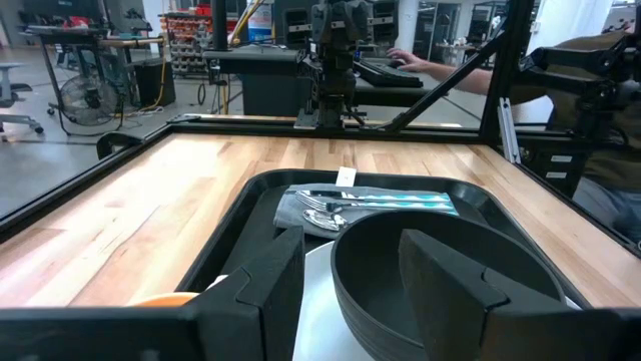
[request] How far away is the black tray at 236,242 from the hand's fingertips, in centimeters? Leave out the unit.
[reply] 31.9
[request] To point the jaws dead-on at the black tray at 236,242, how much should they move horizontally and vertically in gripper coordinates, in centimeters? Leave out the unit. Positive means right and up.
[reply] (-11.8, -14.9)
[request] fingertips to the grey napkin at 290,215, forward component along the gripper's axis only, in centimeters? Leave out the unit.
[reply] 27.6
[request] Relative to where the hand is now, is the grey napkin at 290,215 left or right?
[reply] left
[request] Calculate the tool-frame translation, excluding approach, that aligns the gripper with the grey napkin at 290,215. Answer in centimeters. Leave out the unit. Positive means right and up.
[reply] (-5.2, -12.1)
